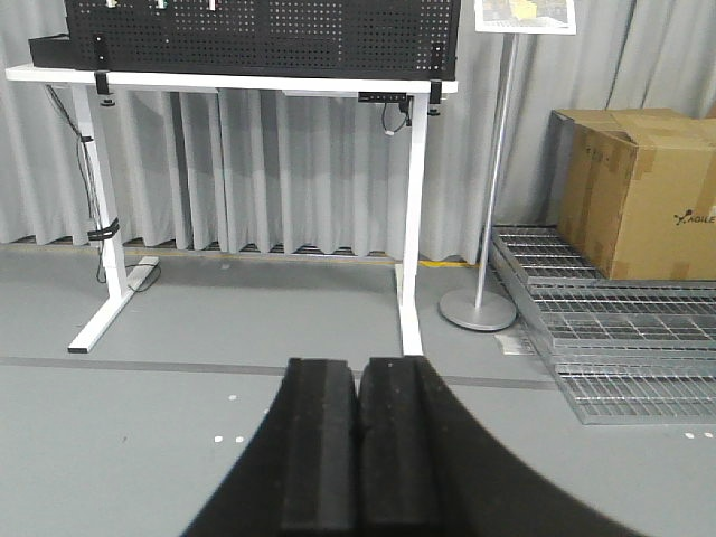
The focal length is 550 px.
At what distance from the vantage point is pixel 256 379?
1.65 metres

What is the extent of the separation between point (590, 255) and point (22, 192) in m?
2.25

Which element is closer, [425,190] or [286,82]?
[286,82]

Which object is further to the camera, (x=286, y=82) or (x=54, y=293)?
(x=54, y=293)

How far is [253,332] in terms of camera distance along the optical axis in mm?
1869

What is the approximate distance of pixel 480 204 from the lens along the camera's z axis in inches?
90.13

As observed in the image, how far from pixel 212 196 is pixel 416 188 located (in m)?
0.95

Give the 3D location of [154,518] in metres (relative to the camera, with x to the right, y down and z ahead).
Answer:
(-0.434, 0.575, 1.203)

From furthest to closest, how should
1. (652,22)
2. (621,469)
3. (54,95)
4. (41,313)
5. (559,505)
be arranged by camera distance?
(652,22) → (41,313) → (54,95) → (621,469) → (559,505)

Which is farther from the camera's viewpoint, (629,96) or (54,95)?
(629,96)

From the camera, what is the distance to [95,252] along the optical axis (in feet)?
7.88

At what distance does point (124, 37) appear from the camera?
4.689ft

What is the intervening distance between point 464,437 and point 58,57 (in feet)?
5.56

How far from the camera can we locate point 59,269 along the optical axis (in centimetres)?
226.6

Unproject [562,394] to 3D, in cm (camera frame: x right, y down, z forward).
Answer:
(60.0, 41.8, 163.2)

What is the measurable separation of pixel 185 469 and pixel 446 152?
59.62 inches

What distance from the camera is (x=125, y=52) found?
4.735 ft

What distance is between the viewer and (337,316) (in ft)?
6.54

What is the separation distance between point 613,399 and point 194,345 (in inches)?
50.35

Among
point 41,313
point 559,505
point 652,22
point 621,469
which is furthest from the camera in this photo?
point 652,22

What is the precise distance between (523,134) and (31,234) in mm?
2174

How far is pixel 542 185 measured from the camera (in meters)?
2.44

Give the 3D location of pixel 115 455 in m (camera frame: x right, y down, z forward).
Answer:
(-0.588, 0.499, 1.364)
